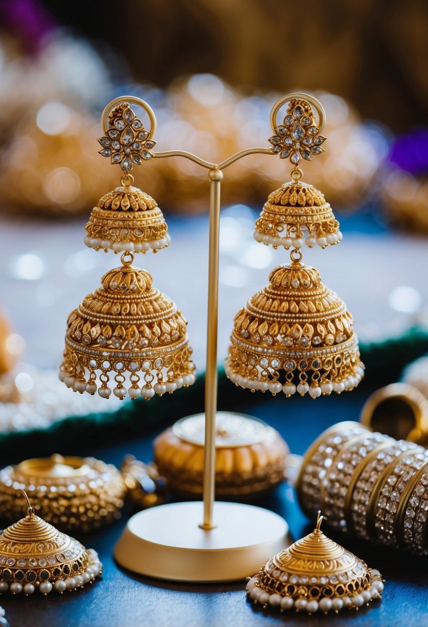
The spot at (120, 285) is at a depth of 15.3 inches.
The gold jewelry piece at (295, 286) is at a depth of 15.3 inches.
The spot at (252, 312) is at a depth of 15.4 inches.
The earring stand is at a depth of 16.8 inches.
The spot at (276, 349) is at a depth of 15.1 inches.
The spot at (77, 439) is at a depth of 20.7 inches.
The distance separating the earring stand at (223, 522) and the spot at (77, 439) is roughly 4.5 inches.
